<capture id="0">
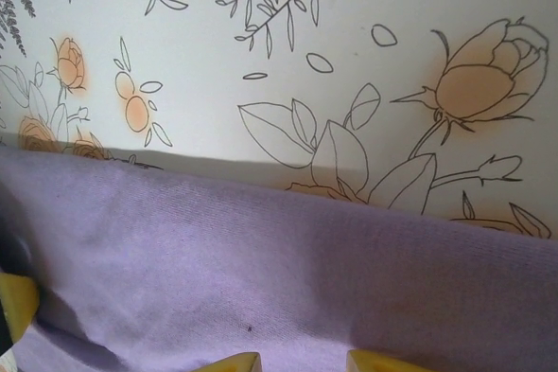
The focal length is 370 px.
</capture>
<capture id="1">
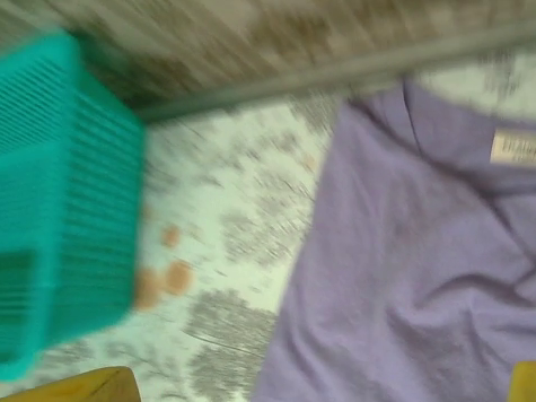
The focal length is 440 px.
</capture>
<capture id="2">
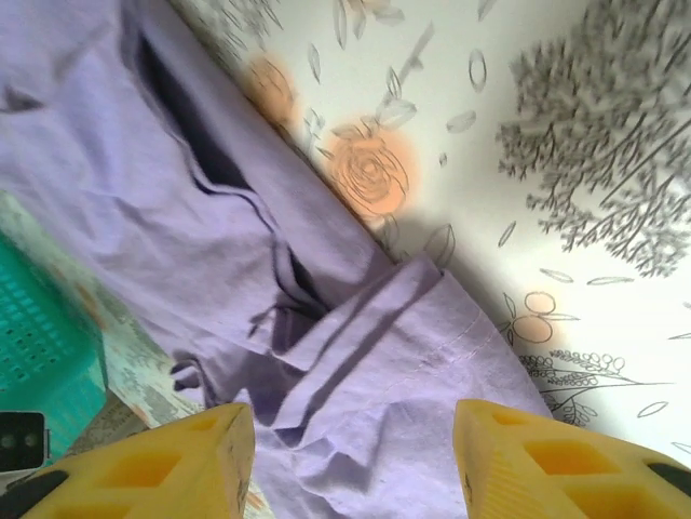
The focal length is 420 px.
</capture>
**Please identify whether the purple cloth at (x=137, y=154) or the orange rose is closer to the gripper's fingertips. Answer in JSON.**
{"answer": "orange rose"}

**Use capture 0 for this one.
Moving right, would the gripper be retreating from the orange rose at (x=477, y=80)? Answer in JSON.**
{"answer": false}

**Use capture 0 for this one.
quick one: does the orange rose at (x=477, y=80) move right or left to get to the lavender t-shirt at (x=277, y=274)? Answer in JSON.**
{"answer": "left"}

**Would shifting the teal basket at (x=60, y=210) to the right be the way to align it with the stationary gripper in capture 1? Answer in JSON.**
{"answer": true}

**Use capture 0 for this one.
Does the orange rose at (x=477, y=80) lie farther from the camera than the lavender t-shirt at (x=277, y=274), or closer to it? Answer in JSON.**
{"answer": "closer"}

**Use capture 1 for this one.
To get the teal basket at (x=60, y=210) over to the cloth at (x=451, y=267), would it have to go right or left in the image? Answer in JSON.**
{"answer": "right"}

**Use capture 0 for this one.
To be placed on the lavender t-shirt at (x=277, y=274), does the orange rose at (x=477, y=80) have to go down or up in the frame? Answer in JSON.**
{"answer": "down"}

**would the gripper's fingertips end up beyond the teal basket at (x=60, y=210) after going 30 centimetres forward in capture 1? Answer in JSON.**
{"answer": true}

